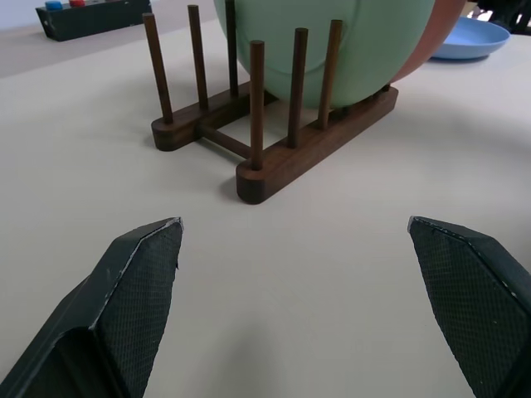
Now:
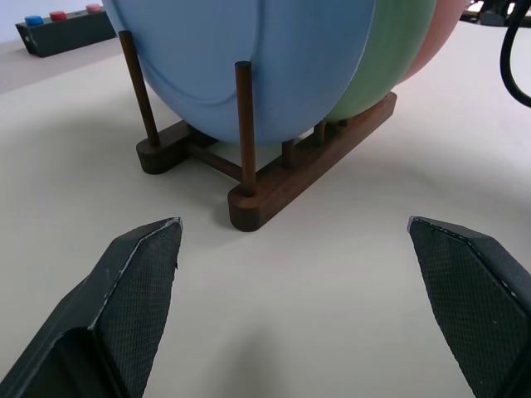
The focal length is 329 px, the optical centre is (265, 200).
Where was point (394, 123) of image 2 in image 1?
[396, 117]
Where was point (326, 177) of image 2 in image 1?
[328, 161]
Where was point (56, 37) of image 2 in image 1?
[74, 23]
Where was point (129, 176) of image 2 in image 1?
[143, 151]
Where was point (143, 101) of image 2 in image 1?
[162, 83]
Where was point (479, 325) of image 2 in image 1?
on the gripper
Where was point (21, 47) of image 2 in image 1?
[39, 31]
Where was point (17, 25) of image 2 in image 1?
[37, 9]
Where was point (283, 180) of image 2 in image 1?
[288, 159]
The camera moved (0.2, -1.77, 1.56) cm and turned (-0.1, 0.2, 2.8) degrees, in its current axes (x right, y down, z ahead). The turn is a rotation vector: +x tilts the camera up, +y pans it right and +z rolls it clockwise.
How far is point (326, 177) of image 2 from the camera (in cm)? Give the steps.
Match in image 1: (328, 161)
Lens distortion: small
With the camera's turn undone = (328, 161) rotated by (0.1, -0.2, -2.8) degrees = (325, 157)
Disparity in y = 157 - 177 = -20 px
Pixels from centre = 157 - 200 = -43 px
Depth = (focal length * move down - pixels from centre * move ahead) / disparity = (329 * (-1.77) - (-43) * 1.56) / (-20) = (-582.33 - (-67.08)) / (-20) = -515.25 / (-20) = 25.8 cm
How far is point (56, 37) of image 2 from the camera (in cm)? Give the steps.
Match in image 1: (74, 23)
Lens distortion: small
With the camera's turn undone = (74, 23) rotated by (0.1, -0.2, -2.8) degrees = (64, 31)
Disparity in x = 64 - 56 = 8 px, too small to triangulate
Depth ≈ 47.6 cm
